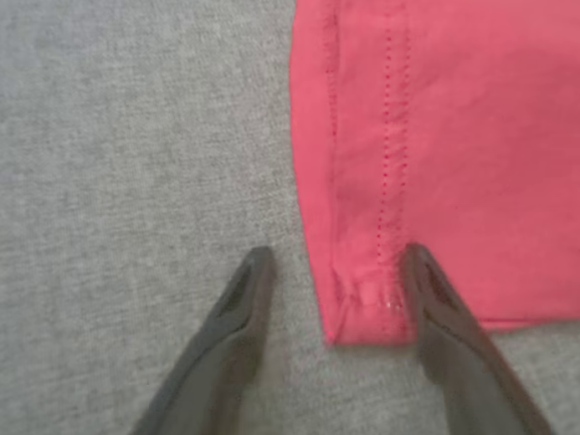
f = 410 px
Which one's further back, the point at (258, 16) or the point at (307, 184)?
The point at (258, 16).
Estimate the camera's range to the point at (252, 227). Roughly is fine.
4 inches.
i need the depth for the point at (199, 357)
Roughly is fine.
3 inches.
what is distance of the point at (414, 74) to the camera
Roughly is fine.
4 inches.
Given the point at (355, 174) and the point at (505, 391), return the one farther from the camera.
The point at (355, 174).
